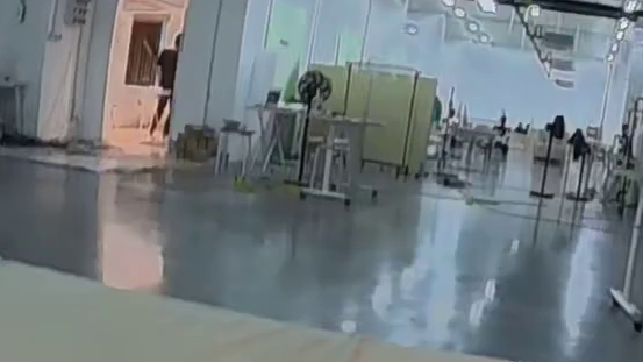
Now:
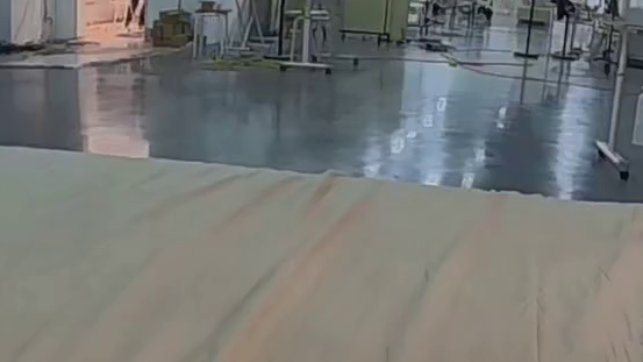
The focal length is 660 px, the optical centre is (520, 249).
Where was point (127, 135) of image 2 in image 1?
[142, 244]
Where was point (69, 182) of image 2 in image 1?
[94, 319]
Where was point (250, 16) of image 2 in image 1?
[273, 139]
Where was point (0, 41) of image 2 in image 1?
[26, 133]
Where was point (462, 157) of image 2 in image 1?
[472, 299]
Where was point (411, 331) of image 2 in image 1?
out of view
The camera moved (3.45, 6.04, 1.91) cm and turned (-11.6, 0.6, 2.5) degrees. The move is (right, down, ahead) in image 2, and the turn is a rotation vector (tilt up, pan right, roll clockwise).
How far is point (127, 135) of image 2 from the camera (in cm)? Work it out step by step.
Same point in image 1: (142, 244)
Lens distortion: too large to triangulate
Depth ≈ 318.3 cm
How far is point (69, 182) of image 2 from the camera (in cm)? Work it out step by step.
Same point in image 1: (94, 319)
Lens distortion: too large to triangulate
Depth ≈ 87.2 cm
